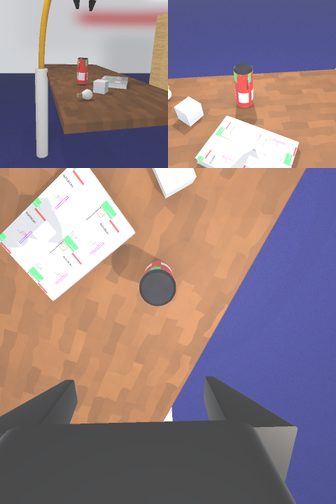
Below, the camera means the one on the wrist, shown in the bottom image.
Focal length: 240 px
* **camera-to-book @ x=66, y=231 distance:** 0.413 metres
* **the can @ x=157, y=284 camera depth:** 0.343 metres
* **camera range to the cube @ x=173, y=179:** 0.367 metres
* **the spot at pixel x=131, y=336 vs the spot at pixel x=314, y=237 farther:** the spot at pixel x=314, y=237
* **more distant: the spot at pixel x=87, y=175 or the spot at pixel x=60, y=332:** the spot at pixel x=60, y=332
